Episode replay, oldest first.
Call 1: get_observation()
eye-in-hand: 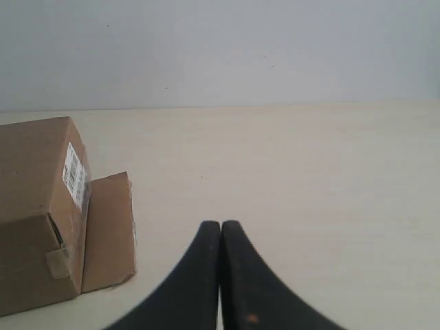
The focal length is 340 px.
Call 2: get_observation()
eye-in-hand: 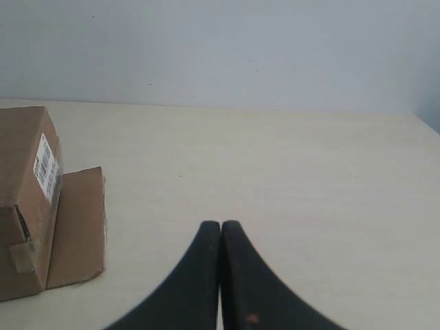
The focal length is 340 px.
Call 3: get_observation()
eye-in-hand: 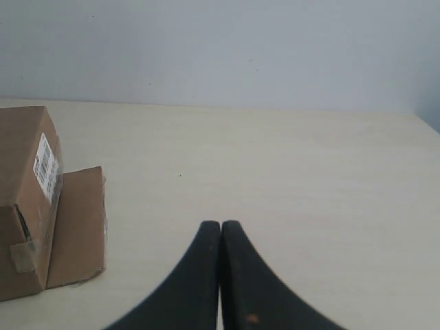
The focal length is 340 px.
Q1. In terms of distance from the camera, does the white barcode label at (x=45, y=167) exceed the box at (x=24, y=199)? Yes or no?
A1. yes

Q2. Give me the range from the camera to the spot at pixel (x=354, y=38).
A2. Close to 62.3 cm.

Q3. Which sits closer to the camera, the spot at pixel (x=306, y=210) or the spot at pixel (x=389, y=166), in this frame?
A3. The spot at pixel (x=306, y=210) is closest.

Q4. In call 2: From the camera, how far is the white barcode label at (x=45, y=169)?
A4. Looks like 34.4 cm.

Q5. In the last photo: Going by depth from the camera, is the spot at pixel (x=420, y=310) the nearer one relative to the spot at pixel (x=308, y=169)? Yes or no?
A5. yes

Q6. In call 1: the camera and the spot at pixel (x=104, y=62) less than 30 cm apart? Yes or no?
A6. no

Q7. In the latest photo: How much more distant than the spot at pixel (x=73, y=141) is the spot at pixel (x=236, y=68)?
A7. By about 10.3 cm.

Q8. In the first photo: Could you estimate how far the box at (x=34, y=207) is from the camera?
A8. It's about 27.2 cm away.

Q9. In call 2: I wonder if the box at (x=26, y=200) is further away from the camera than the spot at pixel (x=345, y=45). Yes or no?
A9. no

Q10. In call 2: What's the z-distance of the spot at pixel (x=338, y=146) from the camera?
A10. 57.6 cm, roughly.

